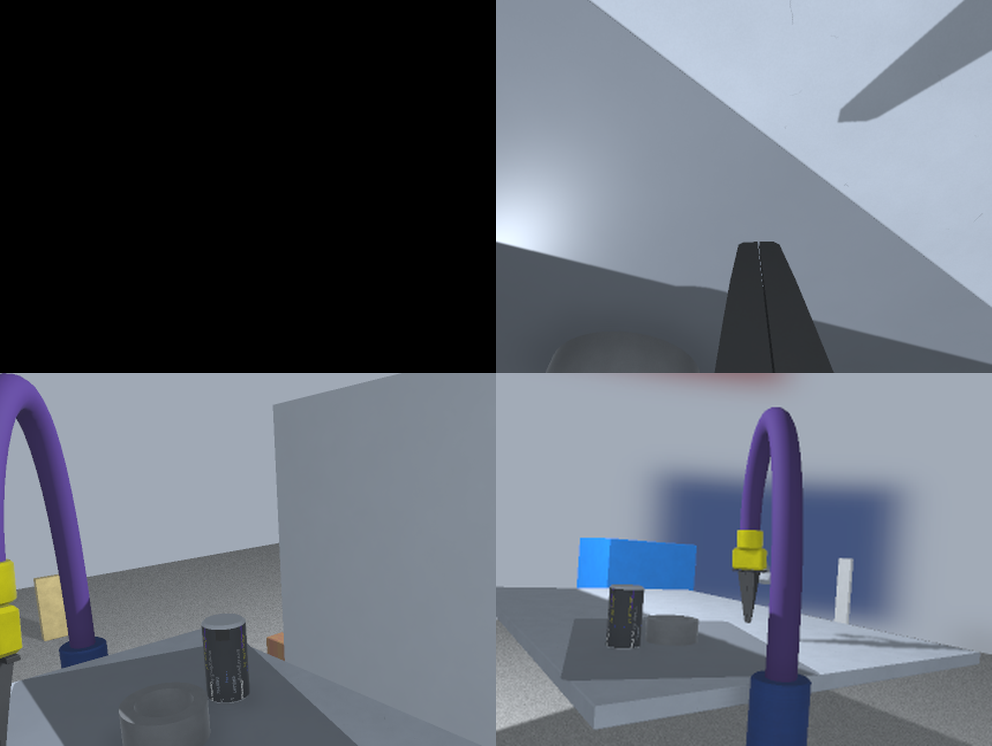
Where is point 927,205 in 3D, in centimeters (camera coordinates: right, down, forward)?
(9.1, 1.0, 16.7)

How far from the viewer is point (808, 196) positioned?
15.9 centimetres

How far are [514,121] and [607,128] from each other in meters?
0.04

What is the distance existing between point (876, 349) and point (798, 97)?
0.20 metres

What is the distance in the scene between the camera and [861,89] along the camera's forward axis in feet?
0.44

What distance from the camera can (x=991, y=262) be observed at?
0.19m

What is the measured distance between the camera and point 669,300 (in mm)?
196

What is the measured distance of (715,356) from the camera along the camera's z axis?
0.23 metres

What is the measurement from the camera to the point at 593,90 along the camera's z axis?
12.5 cm

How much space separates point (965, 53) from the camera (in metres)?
0.13

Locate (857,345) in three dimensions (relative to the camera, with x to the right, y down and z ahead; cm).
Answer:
(8.0, 11.3, 23.1)

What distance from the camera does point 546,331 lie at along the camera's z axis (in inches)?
8.15

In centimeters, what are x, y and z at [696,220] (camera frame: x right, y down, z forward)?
(-2.5, 1.8, 16.4)

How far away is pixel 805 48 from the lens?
0.12m
